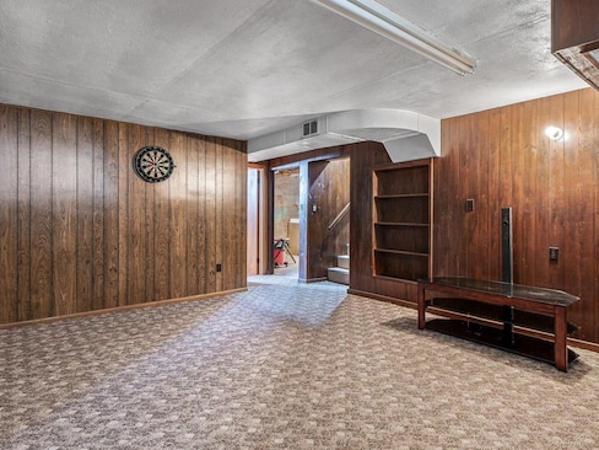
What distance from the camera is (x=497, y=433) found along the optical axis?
1.97 m

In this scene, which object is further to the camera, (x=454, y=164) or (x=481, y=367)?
(x=454, y=164)

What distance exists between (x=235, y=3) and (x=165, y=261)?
3689mm

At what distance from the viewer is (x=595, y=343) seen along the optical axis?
10.4ft

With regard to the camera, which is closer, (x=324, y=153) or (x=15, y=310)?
(x=15, y=310)

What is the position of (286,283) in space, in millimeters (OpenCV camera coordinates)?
(-215, 1009, 6546)

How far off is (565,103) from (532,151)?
481 millimetres

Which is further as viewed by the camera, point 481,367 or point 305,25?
point 481,367

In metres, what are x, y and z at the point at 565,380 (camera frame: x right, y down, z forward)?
(1.86, 1.09, 2.59)

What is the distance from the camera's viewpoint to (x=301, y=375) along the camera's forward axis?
2698 mm

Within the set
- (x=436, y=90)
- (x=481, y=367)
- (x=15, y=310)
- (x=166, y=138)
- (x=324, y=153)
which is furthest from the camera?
(x=324, y=153)

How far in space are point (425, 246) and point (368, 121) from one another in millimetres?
1824

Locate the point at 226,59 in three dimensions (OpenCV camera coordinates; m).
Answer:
(-0.52, -1.19, 2.75)

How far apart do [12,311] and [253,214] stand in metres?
4.09

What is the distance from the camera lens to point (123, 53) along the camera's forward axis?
2693 millimetres

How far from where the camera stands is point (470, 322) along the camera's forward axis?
3770 millimetres

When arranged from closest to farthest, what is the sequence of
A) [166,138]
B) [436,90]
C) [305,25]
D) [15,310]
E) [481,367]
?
[305,25] → [481,367] → [436,90] → [15,310] → [166,138]

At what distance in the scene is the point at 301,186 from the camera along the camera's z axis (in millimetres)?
6854

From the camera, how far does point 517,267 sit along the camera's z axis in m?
3.67

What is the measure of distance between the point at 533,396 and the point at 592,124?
236cm

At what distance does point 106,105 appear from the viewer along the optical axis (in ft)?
12.9

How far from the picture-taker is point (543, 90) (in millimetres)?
3309

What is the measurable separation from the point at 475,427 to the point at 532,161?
264cm
